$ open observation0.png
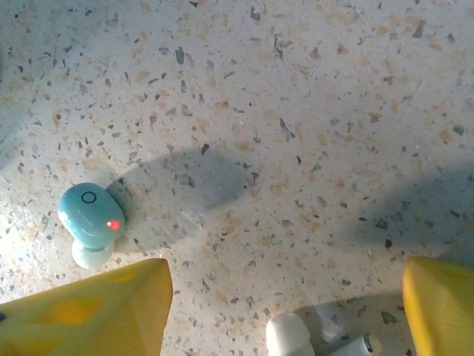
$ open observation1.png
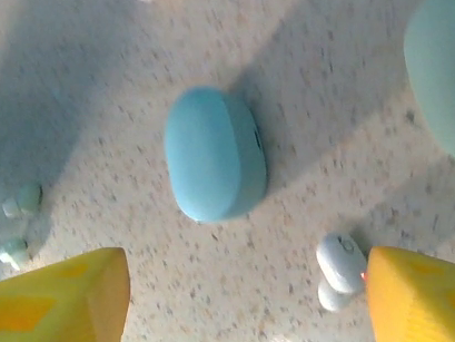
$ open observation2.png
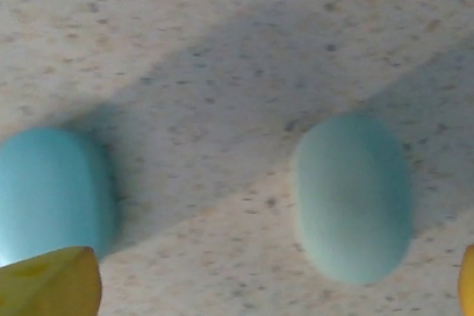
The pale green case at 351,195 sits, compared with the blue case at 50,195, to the right in the photo.
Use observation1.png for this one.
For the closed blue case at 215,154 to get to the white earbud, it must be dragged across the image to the right.
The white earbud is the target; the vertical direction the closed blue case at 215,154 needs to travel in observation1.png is down.
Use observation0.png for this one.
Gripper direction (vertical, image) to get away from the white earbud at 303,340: up.
